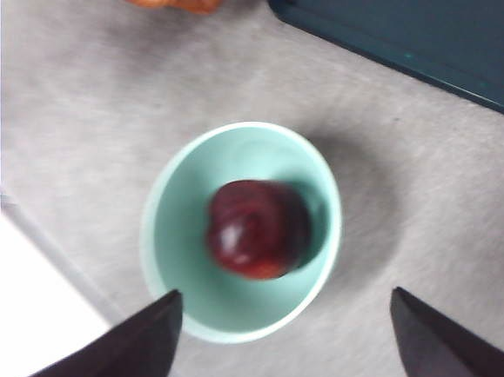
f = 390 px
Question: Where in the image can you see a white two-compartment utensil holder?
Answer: White two-compartment utensil holder not visible

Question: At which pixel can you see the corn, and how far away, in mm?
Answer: No corn in view

Question: Where in the image do you see a plum, and how far from the camera (in mm)?
Answer: column 258, row 228, 211 millimetres

